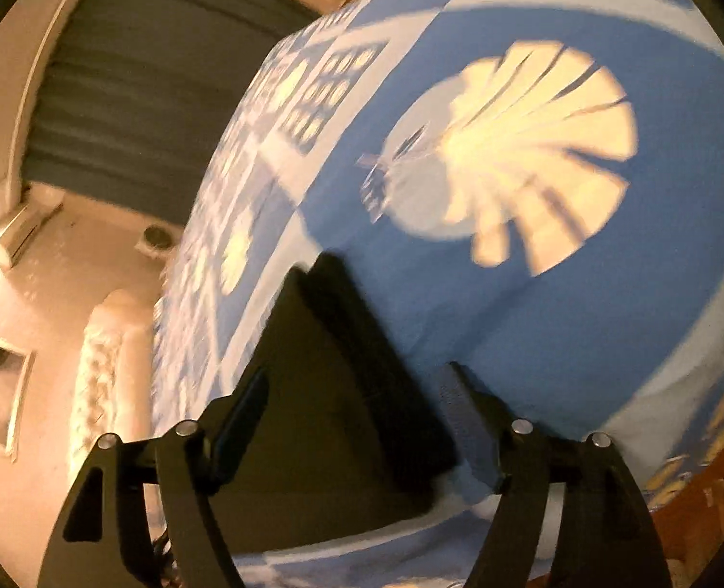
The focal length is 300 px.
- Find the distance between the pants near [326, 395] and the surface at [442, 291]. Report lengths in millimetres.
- approx. 76 millimetres
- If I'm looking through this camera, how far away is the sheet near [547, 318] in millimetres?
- approx. 76 millimetres
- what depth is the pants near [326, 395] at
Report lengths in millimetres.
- approx. 140 millimetres
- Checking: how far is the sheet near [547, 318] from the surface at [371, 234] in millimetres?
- approx. 91 millimetres
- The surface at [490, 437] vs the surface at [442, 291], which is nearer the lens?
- the surface at [490, 437]
